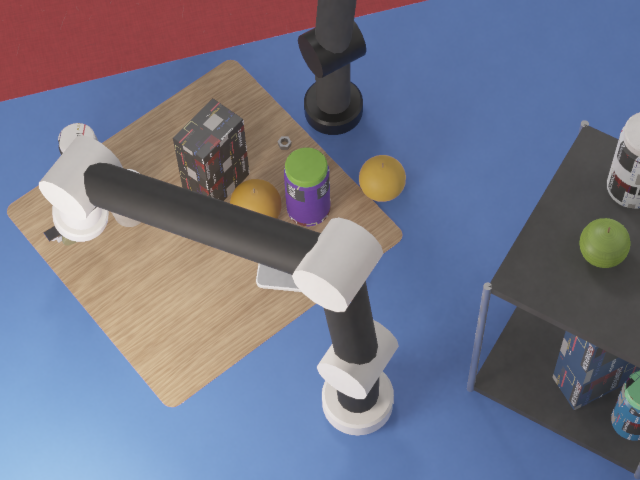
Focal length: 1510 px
1. How far off is the jar at pixel [307, 186] from the point at [328, 354] (feet)? Digits only.
1.0
2. Between the point at [630, 25] and the point at [328, 354], which is nearer the lens?
point at [328, 354]
3. Camera-to-box at pixel [212, 151] range (feet)? Digits only.
7.3
4. Which is farther out, the point at [53, 134] or the point at [147, 191]?
point at [53, 134]
